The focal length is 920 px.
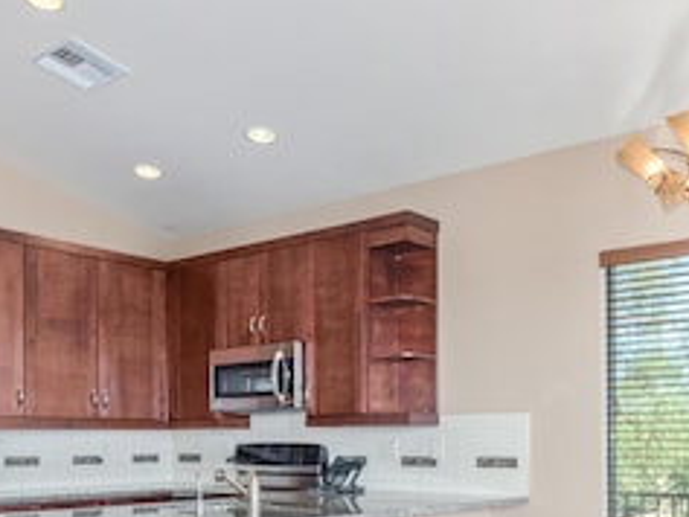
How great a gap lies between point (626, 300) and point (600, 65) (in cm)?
117

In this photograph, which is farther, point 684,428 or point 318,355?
point 318,355

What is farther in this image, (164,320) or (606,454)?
(164,320)

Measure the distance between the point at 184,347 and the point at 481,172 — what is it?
2.29m

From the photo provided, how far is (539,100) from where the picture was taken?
4.46 meters

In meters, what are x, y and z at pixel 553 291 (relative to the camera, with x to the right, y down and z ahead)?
(1.06, 0.19, 4.79)

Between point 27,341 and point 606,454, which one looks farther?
point 27,341

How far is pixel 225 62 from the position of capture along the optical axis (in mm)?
4380

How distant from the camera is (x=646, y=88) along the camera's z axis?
4.24 metres

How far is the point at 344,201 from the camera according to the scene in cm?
570

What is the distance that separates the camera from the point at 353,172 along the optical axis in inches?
212

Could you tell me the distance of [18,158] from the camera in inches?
220

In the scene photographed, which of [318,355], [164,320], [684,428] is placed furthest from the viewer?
[164,320]

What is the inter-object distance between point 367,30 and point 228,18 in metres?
0.59

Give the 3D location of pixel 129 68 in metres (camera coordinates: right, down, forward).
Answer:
(-1.03, -0.88, 4.48)

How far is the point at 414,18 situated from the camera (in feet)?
12.9

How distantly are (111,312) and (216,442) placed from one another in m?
1.13

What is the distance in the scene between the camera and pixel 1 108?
4984mm

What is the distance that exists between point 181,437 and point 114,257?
4.51ft

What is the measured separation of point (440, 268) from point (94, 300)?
2.24 meters

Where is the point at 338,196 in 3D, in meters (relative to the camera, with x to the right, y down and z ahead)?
(-0.05, -0.35, 5.69)

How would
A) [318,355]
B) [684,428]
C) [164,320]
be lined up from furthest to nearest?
[164,320]
[318,355]
[684,428]

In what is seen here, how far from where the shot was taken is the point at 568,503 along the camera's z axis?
15.0 ft
